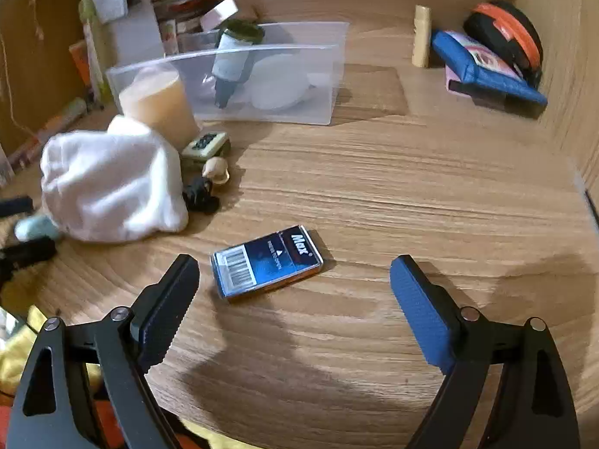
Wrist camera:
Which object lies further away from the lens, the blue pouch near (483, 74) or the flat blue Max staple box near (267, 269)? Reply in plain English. The blue pouch is the farther one.
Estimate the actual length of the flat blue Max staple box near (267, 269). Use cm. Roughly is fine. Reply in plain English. Roughly 5 cm.
